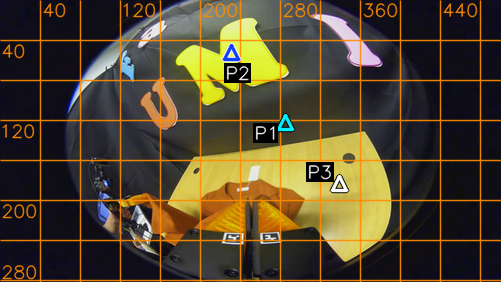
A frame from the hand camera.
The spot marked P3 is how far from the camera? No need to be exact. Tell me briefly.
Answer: Relative to the camera, the spot marked P3 sits at a depth of 35 cm.
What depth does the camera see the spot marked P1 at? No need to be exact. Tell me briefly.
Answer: The distance between the lens and the spot marked P1 is 44 cm.
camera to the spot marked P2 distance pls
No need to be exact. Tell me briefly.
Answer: The z-distance from the camera to the spot marked P2 is 27 cm.
